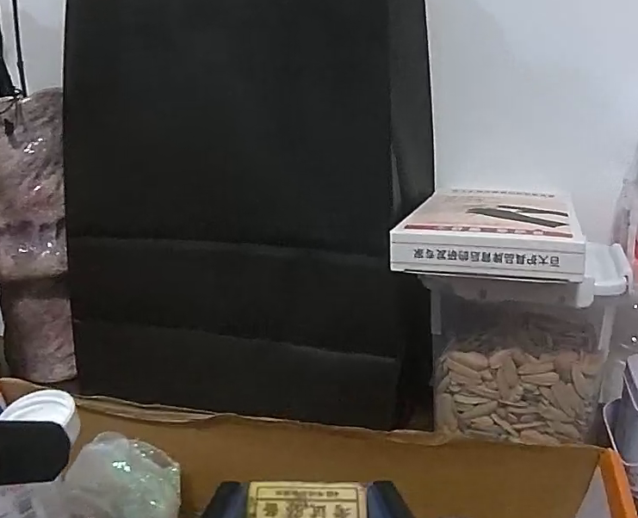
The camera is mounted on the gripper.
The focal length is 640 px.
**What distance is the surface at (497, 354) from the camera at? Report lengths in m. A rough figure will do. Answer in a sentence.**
The surface at (497, 354) has a depth from the camera of 0.35 m.

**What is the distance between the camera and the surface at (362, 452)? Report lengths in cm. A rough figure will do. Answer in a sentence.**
The surface at (362, 452) sits 28 cm from the camera.

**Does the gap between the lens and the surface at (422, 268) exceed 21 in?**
nope

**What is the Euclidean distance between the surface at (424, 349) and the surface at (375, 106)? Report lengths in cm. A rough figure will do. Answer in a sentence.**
The distance separating the surface at (424, 349) and the surface at (375, 106) is roughly 15 cm.

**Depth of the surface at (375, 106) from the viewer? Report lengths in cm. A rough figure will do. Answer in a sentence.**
The camera is separated from the surface at (375, 106) by 34 cm.

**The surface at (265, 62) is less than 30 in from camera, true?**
yep

